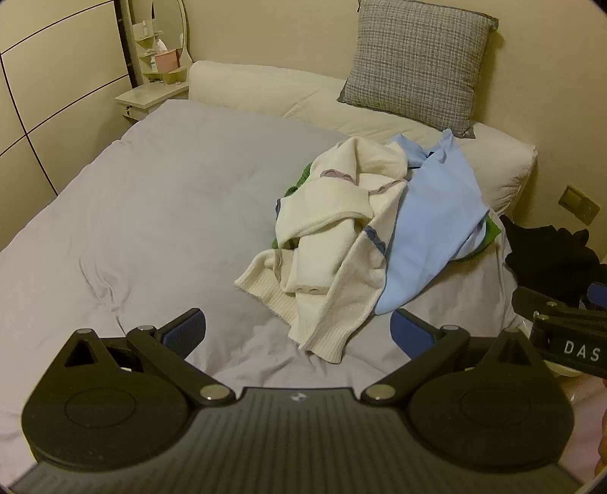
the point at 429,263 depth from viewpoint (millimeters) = 472
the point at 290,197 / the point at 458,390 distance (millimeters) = 578
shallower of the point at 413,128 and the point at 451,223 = point at 451,223
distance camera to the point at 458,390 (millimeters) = 57
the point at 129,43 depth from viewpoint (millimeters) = 1476
